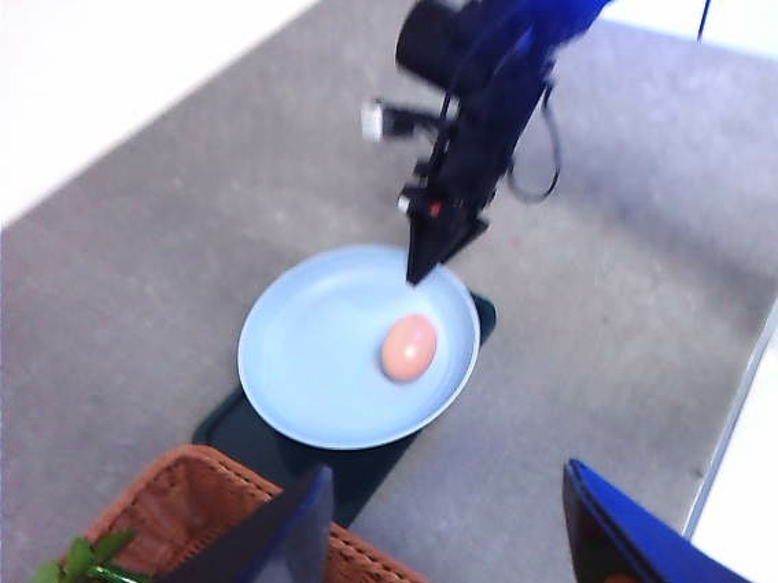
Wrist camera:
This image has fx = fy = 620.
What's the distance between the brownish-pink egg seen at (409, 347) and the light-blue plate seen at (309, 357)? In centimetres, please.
10.4
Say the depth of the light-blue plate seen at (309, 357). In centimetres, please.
58.7
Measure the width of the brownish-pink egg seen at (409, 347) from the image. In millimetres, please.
48
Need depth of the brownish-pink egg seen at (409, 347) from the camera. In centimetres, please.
55.0
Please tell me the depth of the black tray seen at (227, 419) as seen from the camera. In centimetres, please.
55.5
